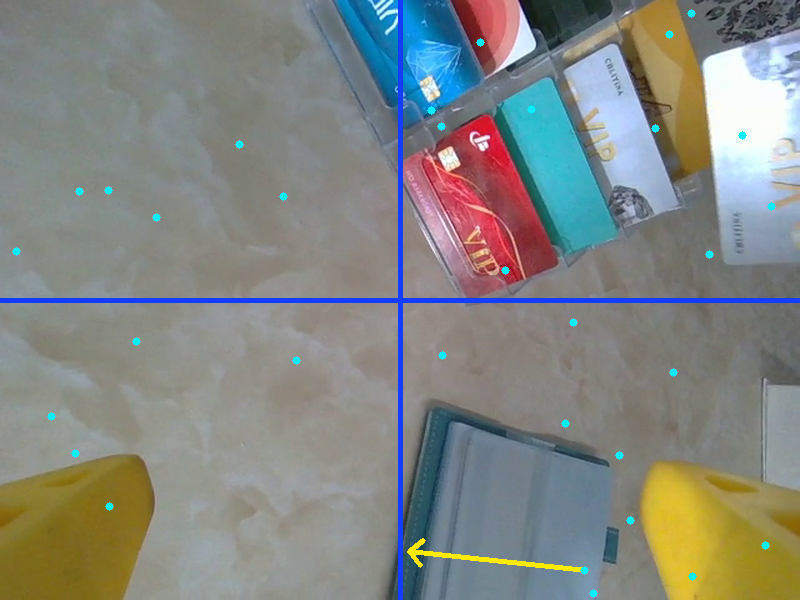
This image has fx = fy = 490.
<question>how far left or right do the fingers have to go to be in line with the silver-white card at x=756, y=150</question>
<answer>Right 5.4 inches</answer>
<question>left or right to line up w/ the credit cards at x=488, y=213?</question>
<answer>Right</answer>
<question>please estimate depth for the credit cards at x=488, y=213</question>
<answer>Approx. 10.0 inches</answer>
